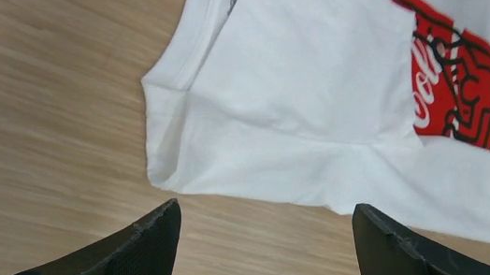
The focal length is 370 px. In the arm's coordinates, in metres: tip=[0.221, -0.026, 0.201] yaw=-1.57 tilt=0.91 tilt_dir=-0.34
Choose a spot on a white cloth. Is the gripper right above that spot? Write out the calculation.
White cloth: pixel (273, 123)
Going straight down, the gripper lands at: (186, 176)
Error right in the image ~ 0.083 m
Error up in the image ~ 0.048 m
Image right, in the arm's axes = (cos(yaw), sin(yaw)) = (cos(-1.57), sin(-1.57)) = (0.001, -1.000)
Image up, in the arm's axes = (-sin(yaw), cos(yaw)) = (1.000, 0.001)
Move = error right * image right + error up * image up = 0.083 * (0.001, -1.000) + 0.048 * (1.000, 0.001) = (0.048, -0.083) m
New position = tip + move = (0.221, -0.026) + (0.048, -0.083) = (0.269, -0.109) m
Distance to move = sqrt(0.048**2 + (-0.083)**2) = 0.096 m
Lined up (within 0.02 m)? 0.096 >= 0.02, so no
